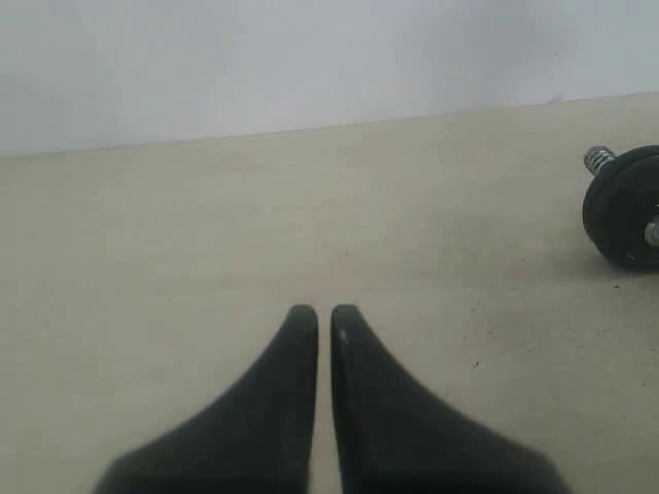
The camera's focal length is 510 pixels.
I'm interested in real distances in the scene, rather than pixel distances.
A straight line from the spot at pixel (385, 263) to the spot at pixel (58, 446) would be 26.4 centimeters long.
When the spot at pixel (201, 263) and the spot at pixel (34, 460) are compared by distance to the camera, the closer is the spot at pixel (34, 460).
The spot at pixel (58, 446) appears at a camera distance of 31.1 centimeters.
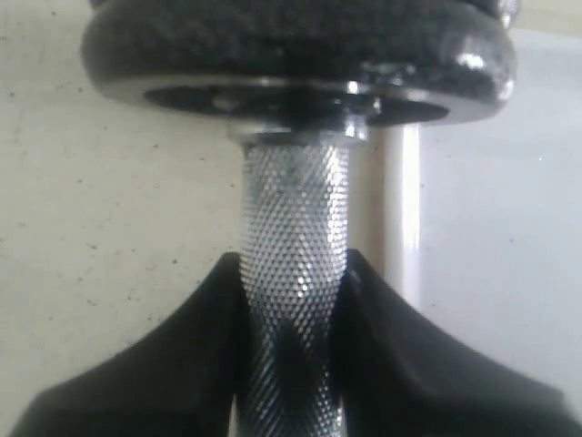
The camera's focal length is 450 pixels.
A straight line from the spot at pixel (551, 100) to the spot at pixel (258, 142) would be 16.7 centimeters long.
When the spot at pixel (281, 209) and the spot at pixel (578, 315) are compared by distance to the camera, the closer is the spot at pixel (281, 209).
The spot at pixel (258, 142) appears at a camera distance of 9.2 centimeters.
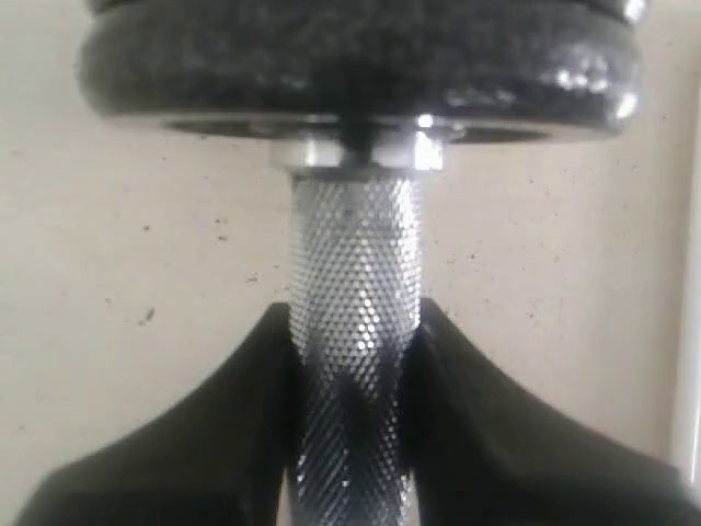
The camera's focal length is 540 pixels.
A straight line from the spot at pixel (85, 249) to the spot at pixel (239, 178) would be 4.4 centimeters long.
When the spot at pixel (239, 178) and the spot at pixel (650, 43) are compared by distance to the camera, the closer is the spot at pixel (239, 178).
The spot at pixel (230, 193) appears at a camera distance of 15.2 centimeters.
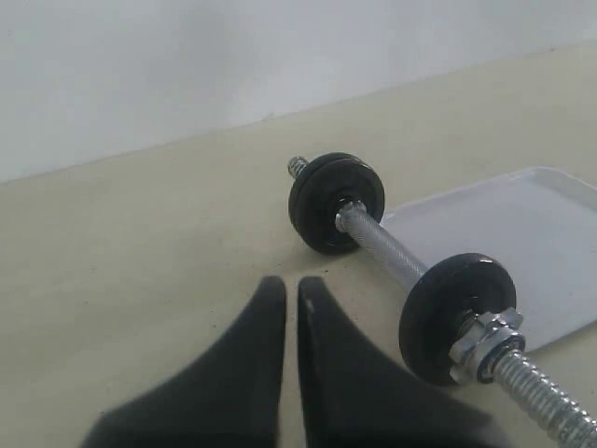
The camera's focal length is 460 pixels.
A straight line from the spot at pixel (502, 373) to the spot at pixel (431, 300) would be 5.4 centimeters long.
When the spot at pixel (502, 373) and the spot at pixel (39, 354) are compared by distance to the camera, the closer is the spot at pixel (502, 373).
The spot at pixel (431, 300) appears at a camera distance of 28.2 centimeters.
